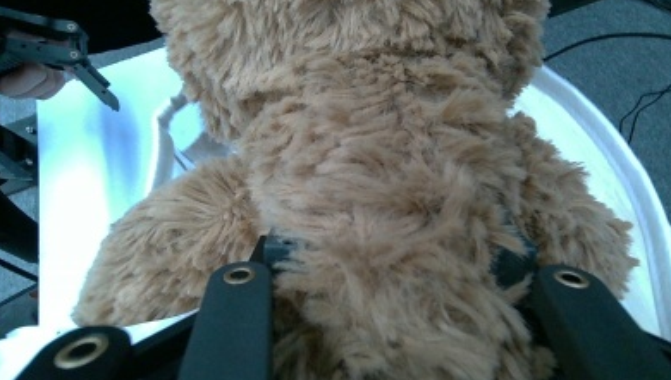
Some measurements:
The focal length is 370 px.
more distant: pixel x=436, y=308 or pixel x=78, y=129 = Pixel x=78, y=129
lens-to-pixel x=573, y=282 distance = 7 cm
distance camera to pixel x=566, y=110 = 39 cm
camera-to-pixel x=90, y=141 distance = 44 cm
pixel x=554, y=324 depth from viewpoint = 6 cm
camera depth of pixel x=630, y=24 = 124 cm
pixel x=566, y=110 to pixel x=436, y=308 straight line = 41 cm
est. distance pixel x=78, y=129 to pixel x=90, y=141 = 3 cm
